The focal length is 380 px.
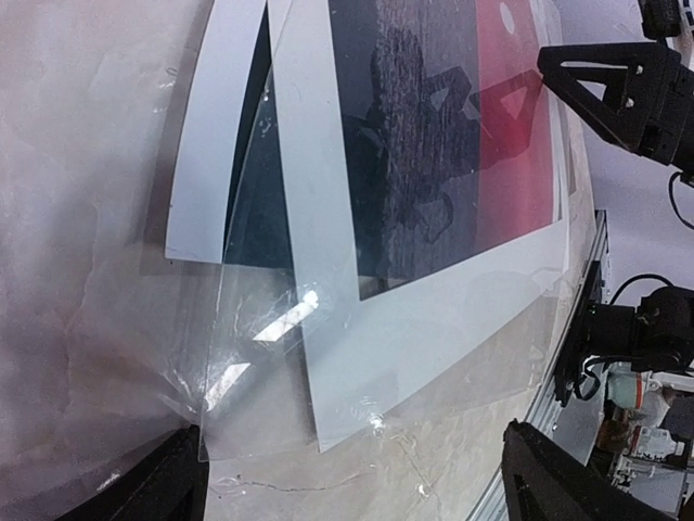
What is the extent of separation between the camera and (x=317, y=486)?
5.08 inches

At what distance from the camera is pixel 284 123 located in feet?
0.357

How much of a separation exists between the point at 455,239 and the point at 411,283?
1.53 inches

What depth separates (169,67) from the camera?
8.5cm

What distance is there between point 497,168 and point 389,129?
0.316 feet

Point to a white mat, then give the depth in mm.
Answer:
[207,152], 94 mm

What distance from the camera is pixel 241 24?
96mm

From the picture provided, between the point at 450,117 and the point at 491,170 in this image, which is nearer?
the point at 450,117

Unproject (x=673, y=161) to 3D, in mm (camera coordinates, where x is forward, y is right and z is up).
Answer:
(174, 205, 63)

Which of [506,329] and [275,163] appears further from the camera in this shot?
[506,329]

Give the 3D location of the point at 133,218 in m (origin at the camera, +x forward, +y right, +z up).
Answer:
(0.084, -0.052, 0.010)

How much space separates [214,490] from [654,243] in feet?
2.140

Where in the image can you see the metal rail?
(564, 327)

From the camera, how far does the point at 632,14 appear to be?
1.018ft

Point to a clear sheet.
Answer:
(255,359)

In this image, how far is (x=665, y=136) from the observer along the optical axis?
161 millimetres

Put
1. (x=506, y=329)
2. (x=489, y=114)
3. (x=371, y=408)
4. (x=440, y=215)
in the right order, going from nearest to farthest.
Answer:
(x=371, y=408), (x=440, y=215), (x=489, y=114), (x=506, y=329)

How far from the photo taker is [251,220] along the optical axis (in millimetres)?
104

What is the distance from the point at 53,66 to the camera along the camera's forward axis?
0.211 ft

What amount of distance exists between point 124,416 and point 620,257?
26.90 inches
